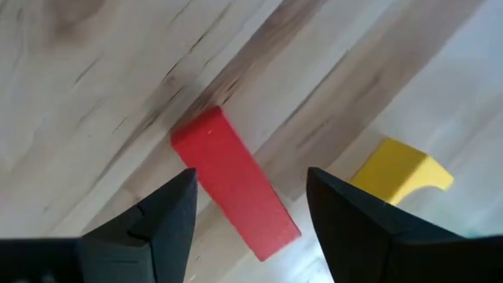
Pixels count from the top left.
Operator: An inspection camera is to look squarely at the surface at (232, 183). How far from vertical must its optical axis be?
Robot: 3°
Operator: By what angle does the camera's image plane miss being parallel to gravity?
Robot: 63°
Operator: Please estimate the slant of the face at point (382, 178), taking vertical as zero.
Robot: 1°
